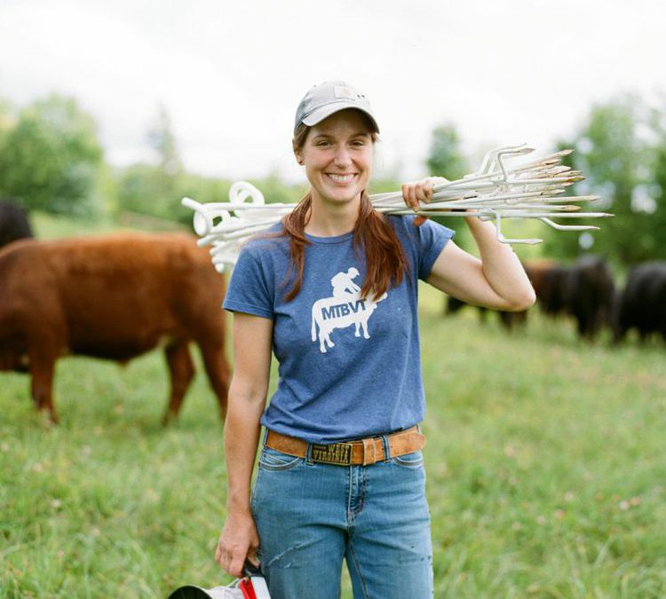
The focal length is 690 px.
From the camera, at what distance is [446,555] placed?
12.1ft

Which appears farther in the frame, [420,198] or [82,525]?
[82,525]

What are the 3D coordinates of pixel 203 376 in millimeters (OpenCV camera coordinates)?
(-1602, 958, 8609)

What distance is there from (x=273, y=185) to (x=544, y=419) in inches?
1175

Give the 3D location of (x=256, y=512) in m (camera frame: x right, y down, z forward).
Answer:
(-0.23, 0.64, 2.08)

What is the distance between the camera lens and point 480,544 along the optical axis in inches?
154

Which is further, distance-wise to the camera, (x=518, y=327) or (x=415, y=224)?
(x=518, y=327)

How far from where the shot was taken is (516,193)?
80.4 inches

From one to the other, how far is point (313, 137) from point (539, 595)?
2701 millimetres

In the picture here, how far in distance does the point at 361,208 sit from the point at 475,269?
0.40 m

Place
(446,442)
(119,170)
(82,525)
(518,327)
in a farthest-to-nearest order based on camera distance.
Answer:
1. (119,170)
2. (518,327)
3. (446,442)
4. (82,525)

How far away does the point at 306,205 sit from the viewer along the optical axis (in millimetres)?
2160

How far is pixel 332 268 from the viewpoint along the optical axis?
203 cm

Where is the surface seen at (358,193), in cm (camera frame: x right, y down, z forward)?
(7, -31, 205)

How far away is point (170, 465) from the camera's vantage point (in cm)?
451

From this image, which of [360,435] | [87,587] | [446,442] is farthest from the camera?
[446,442]

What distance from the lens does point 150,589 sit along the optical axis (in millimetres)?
3045

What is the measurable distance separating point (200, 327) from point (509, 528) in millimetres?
3238

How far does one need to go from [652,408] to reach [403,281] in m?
5.97

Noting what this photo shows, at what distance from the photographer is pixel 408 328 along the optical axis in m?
2.07

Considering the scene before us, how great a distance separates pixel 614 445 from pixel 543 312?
12.7m

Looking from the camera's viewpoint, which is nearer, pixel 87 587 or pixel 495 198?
pixel 495 198

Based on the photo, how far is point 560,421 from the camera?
6.55m
